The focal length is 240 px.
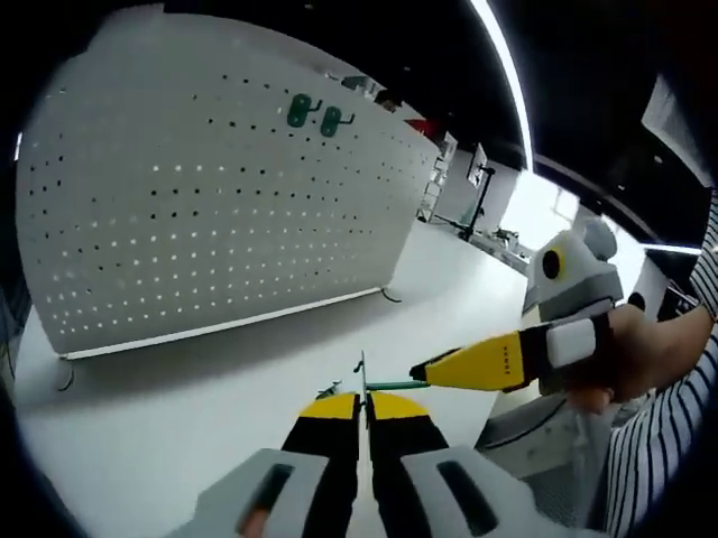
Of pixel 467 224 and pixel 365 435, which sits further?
pixel 467 224

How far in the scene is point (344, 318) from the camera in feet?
1.45

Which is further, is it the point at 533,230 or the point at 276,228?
the point at 533,230

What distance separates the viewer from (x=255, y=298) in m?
0.33

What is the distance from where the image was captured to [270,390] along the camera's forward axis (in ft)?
0.84

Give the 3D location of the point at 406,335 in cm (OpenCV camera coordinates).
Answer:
(9.0, 11.0, 45.1)

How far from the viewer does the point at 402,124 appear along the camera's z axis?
34.7 centimetres

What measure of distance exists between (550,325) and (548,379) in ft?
0.10

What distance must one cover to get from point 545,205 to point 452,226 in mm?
3642

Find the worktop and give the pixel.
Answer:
[168,437]

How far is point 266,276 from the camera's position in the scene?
0.33 meters

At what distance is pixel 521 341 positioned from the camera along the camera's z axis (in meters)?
0.10

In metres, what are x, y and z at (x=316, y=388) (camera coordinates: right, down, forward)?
(-0.057, 0.143, 0.285)

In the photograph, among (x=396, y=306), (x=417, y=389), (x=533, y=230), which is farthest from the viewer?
(x=533, y=230)

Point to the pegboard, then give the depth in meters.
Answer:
[224,202], 0.230 meters

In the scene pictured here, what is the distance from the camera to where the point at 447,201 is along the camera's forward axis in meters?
4.84

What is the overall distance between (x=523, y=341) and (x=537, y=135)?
15.351 ft

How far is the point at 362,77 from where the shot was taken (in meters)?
2.08

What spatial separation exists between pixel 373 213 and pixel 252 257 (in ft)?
0.75
